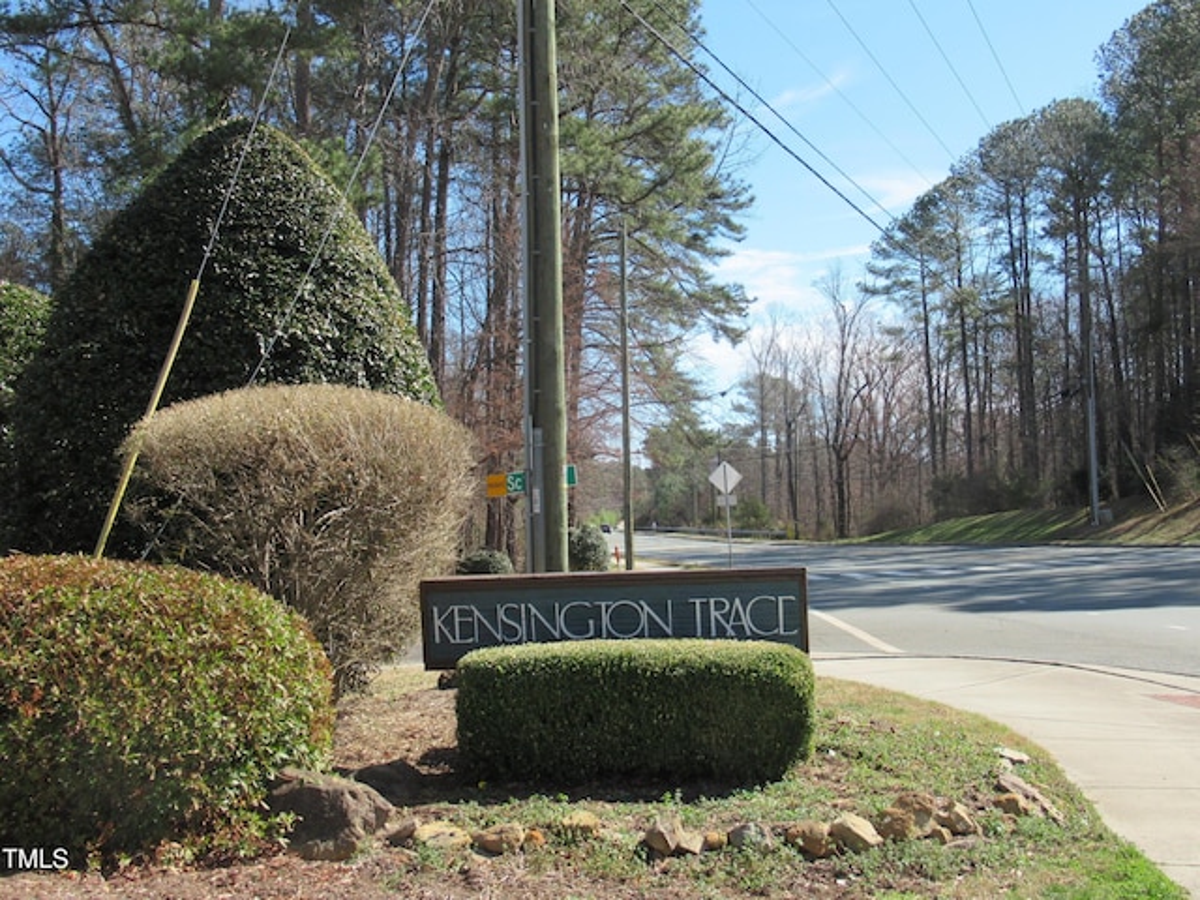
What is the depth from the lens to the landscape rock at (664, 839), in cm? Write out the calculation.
Edges: (662, 816), (662, 857)
Real size parallel to the image plane ≈ 17.8 cm
Apparent size = 857 - 816 = 41 px
Focal length ≈ 970 px
Distance from the camera = focal length × real size / apparent size = 970 × 17.8 / 41 = 421.1 cm
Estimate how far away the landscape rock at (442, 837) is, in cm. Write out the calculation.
Edges: (413, 834), (471, 838)
Real size parallel to the image plane ≈ 25.8 cm
Apparent size = √((471 - 413)² + (838 - 834)²) = 58 px
Distance from the camera = focal length × real size / apparent size = 970 × 25.8 / 58 = 431.5 cm
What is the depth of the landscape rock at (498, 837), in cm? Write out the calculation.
Edges: (472, 843), (525, 835)
Real size parallel to the image plane ≈ 23.4 cm
Apparent size = √((525 - 472)² + (843 - 835)²) = 54 px
Distance from the camera = focal length × real size / apparent size = 970 × 23.4 / 54 = 420.3 cm
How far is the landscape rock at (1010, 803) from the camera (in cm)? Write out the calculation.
Edges: (993, 799), (1032, 807)
Real size parallel to the image plane ≈ 20.0 cm
Apparent size = √((1032 - 993)² + (807 - 799)²) = 40 px
Distance from the camera = focal length × real size / apparent size = 970 × 20.0 / 40 = 485.0 cm
